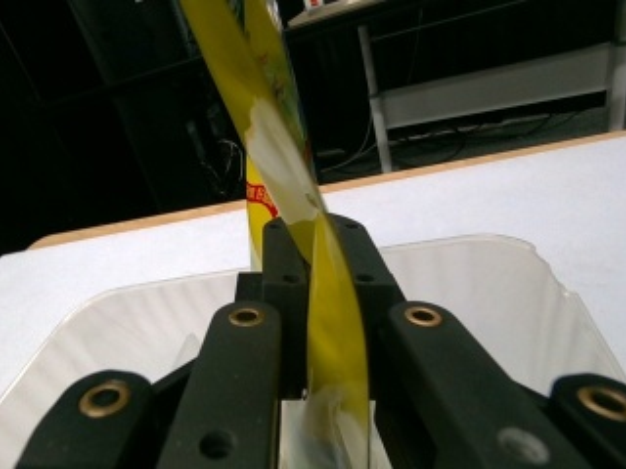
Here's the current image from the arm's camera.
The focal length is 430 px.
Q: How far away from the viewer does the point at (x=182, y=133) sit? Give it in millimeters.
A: Looks like 1579 millimeters.
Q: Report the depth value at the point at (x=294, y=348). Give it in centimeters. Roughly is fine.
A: Roughly 8 centimeters.
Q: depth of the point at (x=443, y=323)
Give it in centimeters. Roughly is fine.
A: Maybe 7 centimeters.
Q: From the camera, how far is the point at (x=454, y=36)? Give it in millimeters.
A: Roughly 1621 millimeters.
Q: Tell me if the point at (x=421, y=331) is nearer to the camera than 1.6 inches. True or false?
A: false
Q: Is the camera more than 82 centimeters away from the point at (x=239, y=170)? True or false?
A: true
